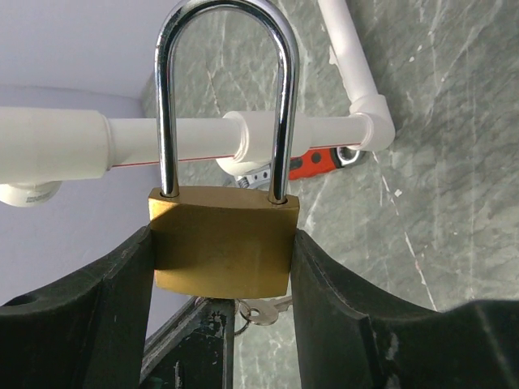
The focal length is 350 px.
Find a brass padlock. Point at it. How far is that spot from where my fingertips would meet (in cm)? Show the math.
Where the fingertips would meet: at (224, 237), depth ≈ 14.9 cm
Brass padlock: at (223, 228), depth ≈ 13.3 cm
Forward = object depth − fingertip depth = 13.3 − 14.9 = -1.6 cm
Right of the fingertips ≈ 0.0 cm
Down from the fingertips ≈ -0.5 cm
Straight-line distance = √(forward² + right² + down²) = √((-1.6)² + 0.0² + (-0.5)²) = 1.7 cm
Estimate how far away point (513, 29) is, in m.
0.253
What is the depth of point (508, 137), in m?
0.260
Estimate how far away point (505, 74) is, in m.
0.258
